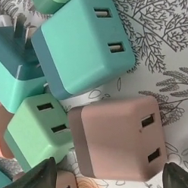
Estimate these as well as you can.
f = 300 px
[request] Where along the depth axis is the cube plug at pixel column 115, row 138, counting from the camera? [inches]
[reply] 5.7 in
[request] The cube plug at pixel column 115, row 138 — how wide is it in reality? [inches]
[reply] 2.0 in
